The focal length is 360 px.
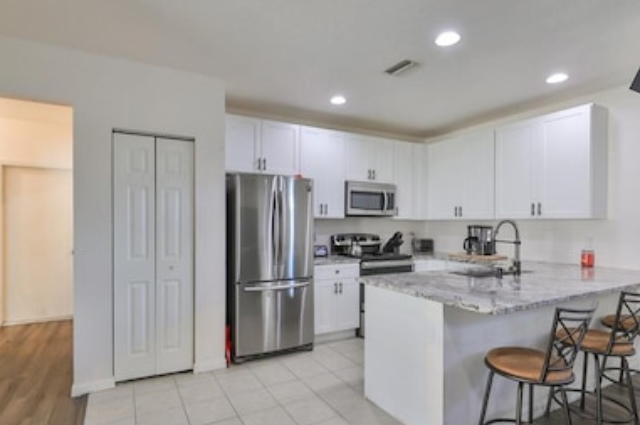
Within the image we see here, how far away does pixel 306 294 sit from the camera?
3.79 meters

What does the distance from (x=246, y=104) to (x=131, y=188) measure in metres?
1.68

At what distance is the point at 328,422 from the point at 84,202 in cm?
244

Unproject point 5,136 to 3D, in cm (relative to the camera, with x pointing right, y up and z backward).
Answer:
(-389, 93, -428)

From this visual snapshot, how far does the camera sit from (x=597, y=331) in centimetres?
257

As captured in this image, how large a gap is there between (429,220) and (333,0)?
390cm

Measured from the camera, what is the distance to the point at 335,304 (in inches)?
162

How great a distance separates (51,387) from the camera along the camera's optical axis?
2.80 metres

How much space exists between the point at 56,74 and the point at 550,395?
413 cm

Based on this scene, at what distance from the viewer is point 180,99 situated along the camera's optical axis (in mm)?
3139

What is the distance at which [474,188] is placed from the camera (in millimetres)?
4543

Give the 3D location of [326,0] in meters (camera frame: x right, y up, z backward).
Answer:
(0.03, 1.23, -2.15)

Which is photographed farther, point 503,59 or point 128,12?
point 503,59

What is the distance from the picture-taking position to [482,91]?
3.70m

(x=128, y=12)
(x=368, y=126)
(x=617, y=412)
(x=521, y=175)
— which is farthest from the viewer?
(x=368, y=126)

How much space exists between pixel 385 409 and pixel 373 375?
0.23 metres

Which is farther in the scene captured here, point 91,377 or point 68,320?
point 68,320

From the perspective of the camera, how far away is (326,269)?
4055 millimetres

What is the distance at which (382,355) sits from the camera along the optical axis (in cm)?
264

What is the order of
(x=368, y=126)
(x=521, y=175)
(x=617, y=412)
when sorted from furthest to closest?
(x=368, y=126)
(x=521, y=175)
(x=617, y=412)

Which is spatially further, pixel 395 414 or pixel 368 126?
pixel 368 126

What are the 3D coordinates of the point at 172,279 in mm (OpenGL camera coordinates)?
(-1312, -595, -3123)

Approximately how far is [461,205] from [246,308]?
2952mm
